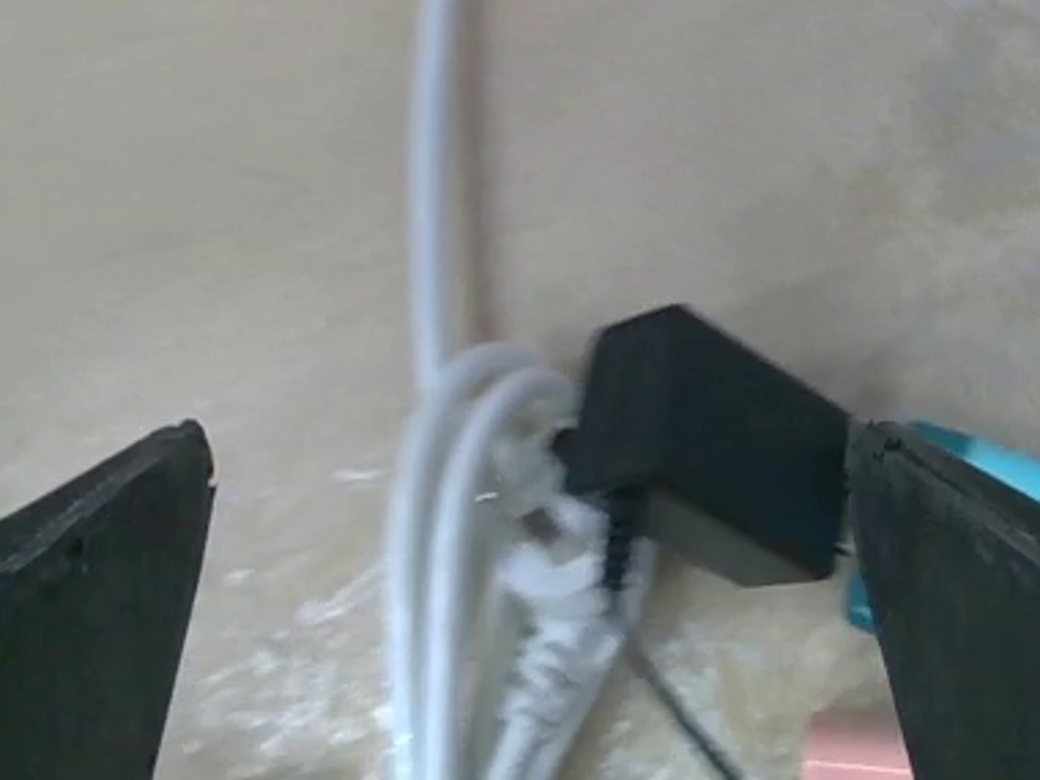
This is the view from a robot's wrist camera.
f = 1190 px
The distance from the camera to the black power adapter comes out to 19.8cm.
